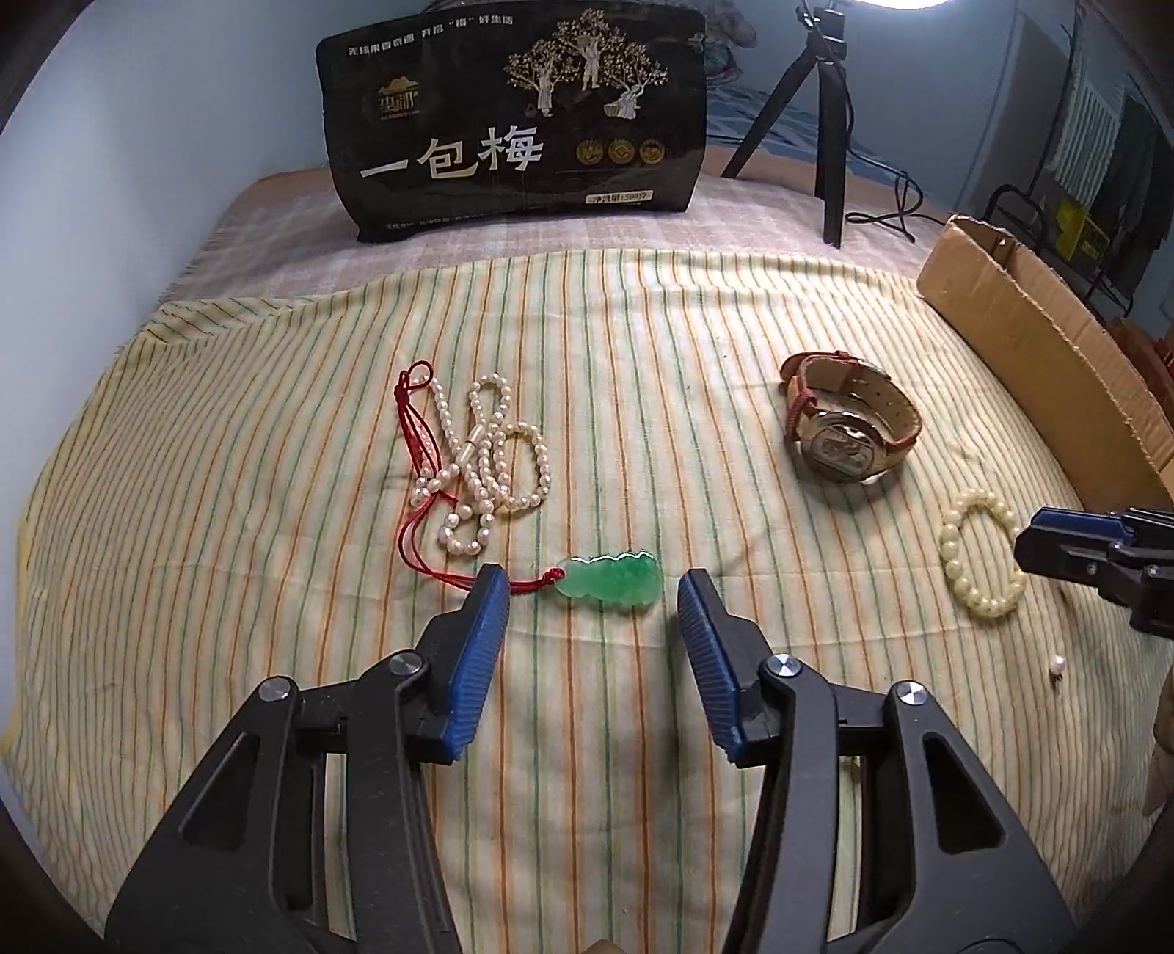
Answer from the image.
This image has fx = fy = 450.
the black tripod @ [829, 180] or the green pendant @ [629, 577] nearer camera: green pendant
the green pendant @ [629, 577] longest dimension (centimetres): 3
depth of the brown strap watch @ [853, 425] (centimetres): 14
